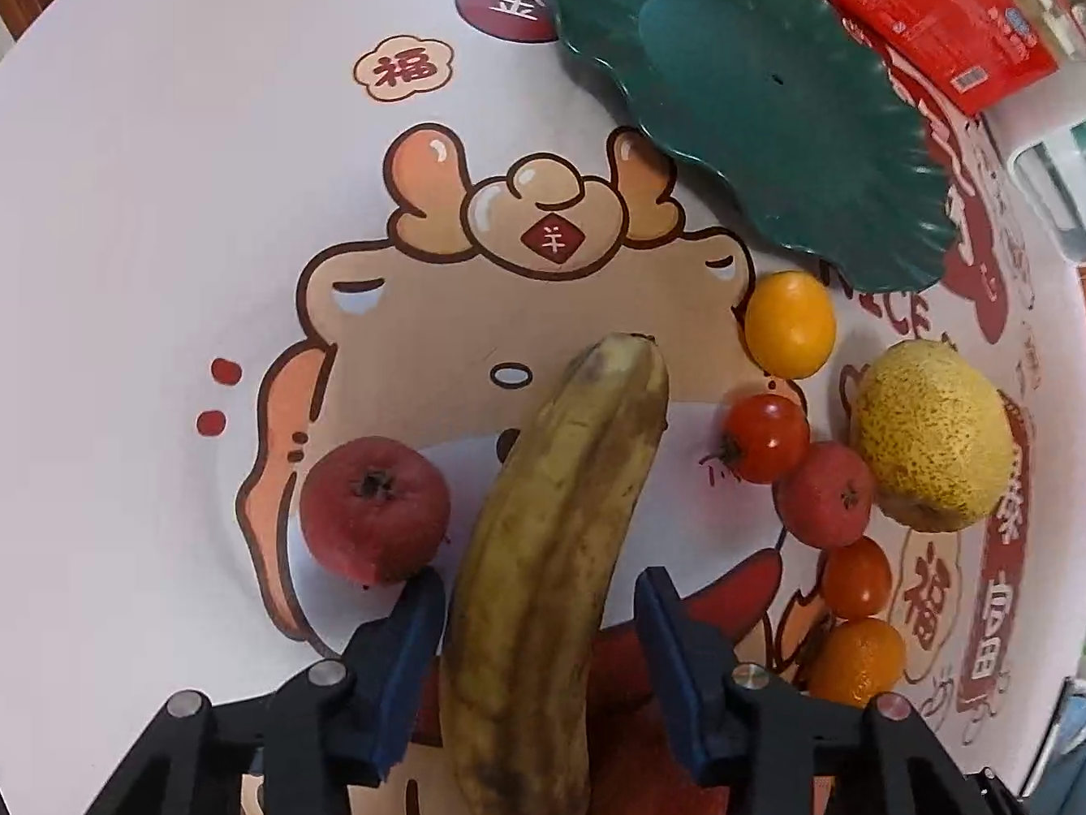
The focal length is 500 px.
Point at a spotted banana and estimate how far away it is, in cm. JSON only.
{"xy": [562, 555], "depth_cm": 10.2}
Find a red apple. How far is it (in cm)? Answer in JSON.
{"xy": [376, 510], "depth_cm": 9.9}
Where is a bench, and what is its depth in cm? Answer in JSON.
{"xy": [132, 230], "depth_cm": 10.8}
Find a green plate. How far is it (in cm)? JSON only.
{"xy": [749, 101], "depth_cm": 16.2}
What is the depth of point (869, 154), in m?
0.182
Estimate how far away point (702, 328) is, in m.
0.153
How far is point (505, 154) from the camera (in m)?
0.140
